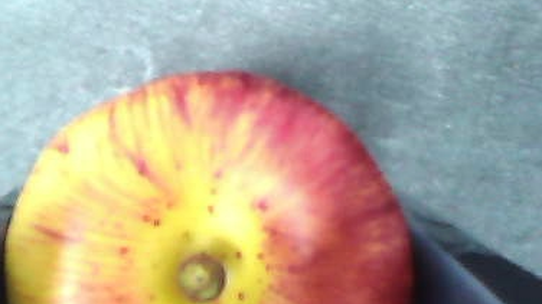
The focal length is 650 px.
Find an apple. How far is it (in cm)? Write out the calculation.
Position in the image: (206, 224)
Endpoints: (6, 248), (410, 248)
Size in pixels = 410 - 6 = 404 px
True size ~ 6.3 cm
Depth = focal length * true size / size in pixels = 650 * 6.3 / 404 = 10.1 cm
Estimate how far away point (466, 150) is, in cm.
16.5
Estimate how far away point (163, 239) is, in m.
0.095
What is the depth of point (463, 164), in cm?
16.4
